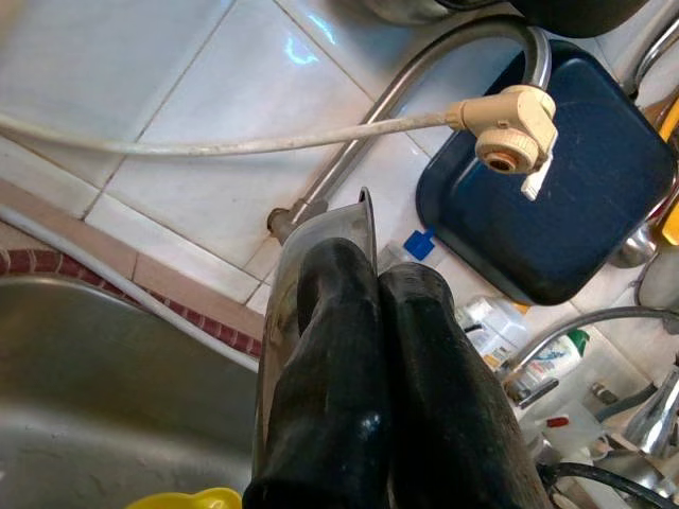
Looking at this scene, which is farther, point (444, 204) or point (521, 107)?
point (444, 204)

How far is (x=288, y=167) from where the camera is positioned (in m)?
0.45

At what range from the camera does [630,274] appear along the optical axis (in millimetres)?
659

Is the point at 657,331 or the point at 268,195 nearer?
the point at 268,195

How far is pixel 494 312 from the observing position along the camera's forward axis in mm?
557

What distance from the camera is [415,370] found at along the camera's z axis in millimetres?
63

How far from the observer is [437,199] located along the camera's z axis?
0.49 meters

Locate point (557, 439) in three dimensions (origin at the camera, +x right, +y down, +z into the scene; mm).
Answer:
(363, 312, 719)

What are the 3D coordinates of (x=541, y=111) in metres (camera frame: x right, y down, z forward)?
(0.131, -0.094, 0.280)

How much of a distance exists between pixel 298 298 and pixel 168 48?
0.36 m

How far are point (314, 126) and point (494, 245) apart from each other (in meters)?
0.25

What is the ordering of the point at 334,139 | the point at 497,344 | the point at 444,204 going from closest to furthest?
the point at 334,139, the point at 444,204, the point at 497,344

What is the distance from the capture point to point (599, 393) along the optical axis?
0.74m

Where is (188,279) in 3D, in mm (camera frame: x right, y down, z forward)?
(-161, 26, 452)

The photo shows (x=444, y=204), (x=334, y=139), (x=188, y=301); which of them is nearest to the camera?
(x=334, y=139)

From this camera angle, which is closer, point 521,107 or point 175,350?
point 521,107

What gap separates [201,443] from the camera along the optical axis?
44.7cm

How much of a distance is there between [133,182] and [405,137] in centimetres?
28.6

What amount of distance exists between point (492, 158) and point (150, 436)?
39.7cm

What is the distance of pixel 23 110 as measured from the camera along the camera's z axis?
1.132ft

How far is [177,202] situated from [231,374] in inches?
7.03

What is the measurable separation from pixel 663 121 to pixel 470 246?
1.050ft

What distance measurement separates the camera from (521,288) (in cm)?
53.7
